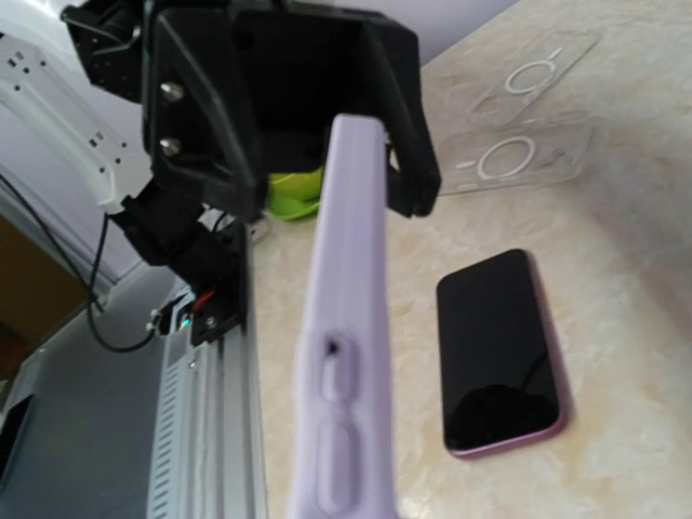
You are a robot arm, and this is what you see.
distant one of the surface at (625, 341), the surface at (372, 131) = The surface at (625, 341)
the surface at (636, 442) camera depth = 0.246 m
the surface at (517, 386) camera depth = 0.302 m
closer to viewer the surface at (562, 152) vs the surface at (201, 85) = The surface at (201, 85)
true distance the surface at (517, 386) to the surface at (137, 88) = 0.275 m
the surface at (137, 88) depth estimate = 0.296 m
